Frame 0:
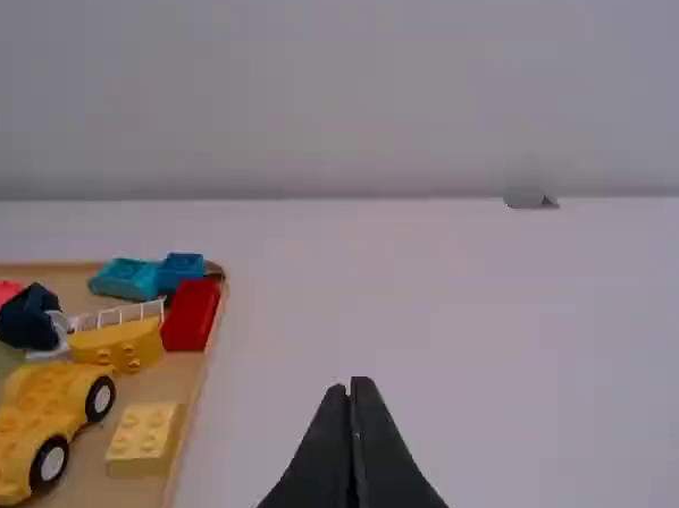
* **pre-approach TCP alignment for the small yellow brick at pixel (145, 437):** left: 0.122 m and down: 0.146 m
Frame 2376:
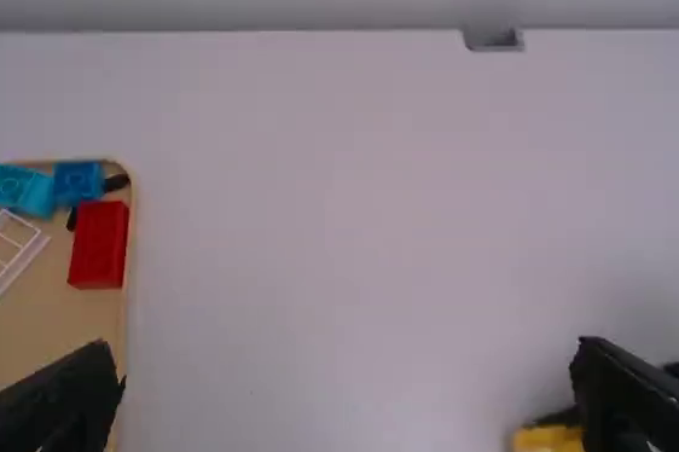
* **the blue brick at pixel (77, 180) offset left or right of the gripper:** left: 0.212 m
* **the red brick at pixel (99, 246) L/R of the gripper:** left
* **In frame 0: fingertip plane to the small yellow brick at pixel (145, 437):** 0.115 m
